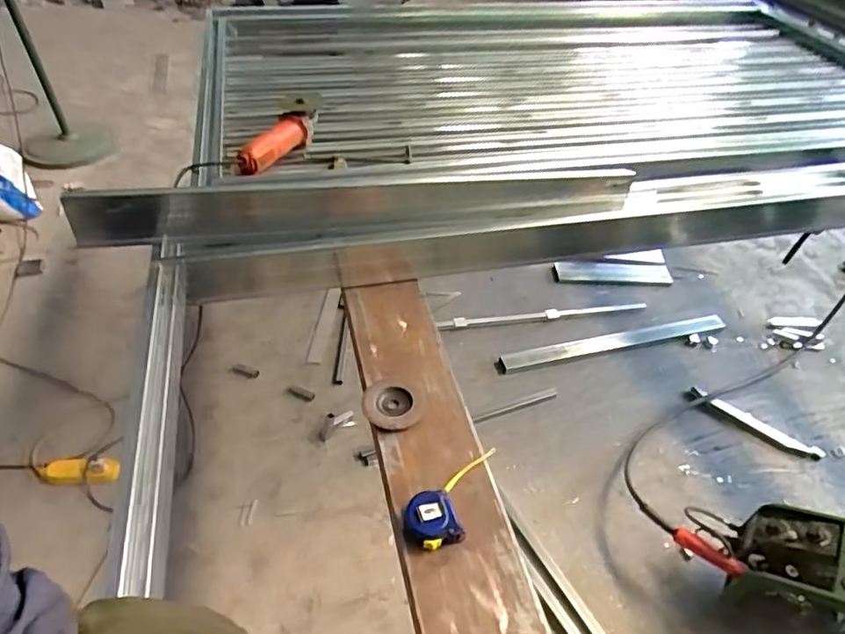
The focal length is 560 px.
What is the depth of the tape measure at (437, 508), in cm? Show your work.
Edges: (495, 448), (407, 542)
Real span ≈ 17.1 cm
Apparent span = √((495 - 407)² + (542 - 448)²) = 129 px
Distance from the camera = focal length × real span / apparent span = 560 × 17.1 / 129 = 74.2 cm
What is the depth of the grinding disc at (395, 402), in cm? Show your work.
Edges: (361, 405), (421, 405)
Real span ≈ 9.4 cm
Apparent span = 421 - 361 = 60 px
Distance from the camera = focal length × real span / apparent span = 560 × 9.4 / 60 = 87.7 cm
